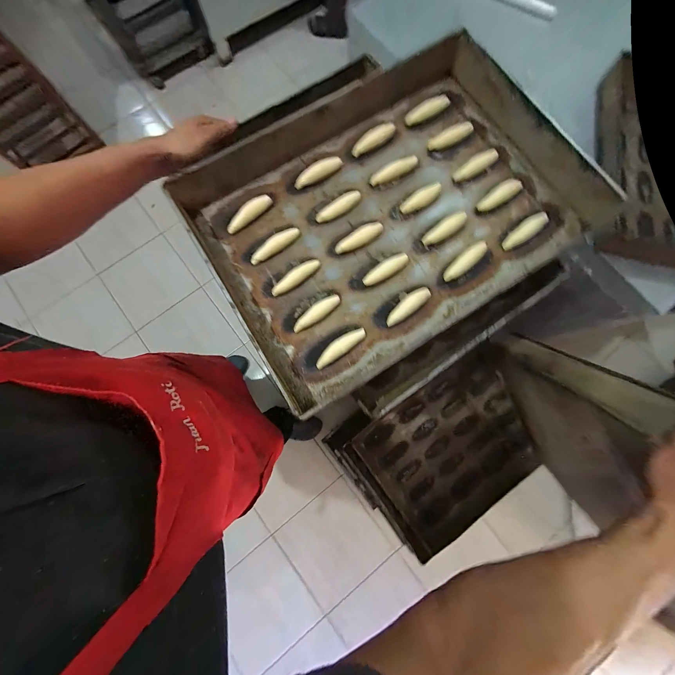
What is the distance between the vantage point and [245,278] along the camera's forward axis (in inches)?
16.13

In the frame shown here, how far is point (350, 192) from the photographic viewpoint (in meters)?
0.43

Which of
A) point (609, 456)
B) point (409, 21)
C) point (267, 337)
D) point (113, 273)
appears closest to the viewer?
point (267, 337)

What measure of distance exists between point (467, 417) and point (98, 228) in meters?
1.94

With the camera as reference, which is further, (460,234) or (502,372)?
(502,372)

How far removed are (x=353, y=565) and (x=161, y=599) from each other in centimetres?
172.3

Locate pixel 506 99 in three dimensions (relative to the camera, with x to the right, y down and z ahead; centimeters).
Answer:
(26.2, -37.0, 44.3)

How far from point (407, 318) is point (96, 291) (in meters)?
1.81

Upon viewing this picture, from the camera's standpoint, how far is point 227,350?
1.49 meters

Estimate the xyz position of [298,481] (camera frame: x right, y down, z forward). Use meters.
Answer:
(-0.189, 0.691, 1.370)

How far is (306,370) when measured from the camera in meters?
0.39

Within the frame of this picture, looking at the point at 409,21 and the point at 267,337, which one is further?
the point at 409,21

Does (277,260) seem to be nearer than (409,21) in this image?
Yes

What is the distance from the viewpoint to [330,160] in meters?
0.43

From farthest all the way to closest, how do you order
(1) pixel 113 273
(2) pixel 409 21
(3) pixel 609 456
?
(1) pixel 113 273, (2) pixel 409 21, (3) pixel 609 456

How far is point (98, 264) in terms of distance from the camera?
1514 millimetres

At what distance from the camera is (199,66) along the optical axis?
6.194 ft

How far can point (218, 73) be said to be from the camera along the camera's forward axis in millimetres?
1874

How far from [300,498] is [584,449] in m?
1.11

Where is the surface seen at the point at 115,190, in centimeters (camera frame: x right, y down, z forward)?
(-29.9, -19.8, 38.4)

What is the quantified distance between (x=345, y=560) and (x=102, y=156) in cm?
193.4

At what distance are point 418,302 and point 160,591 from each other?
378 mm

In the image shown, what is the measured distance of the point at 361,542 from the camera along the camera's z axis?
1607 mm
